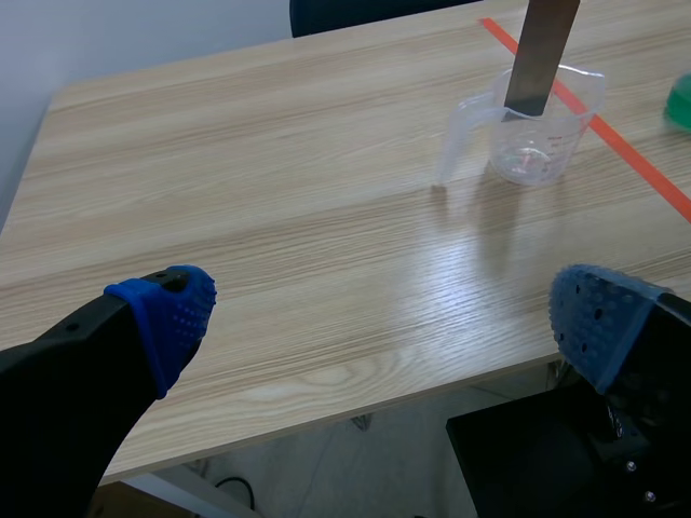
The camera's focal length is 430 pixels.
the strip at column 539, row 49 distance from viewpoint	35 centimeters
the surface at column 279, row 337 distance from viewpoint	34 centimeters
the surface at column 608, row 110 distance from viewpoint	49 centimeters
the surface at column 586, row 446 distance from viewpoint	48 centimeters
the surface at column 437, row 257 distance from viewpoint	38 centimeters
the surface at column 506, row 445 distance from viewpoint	49 centimeters
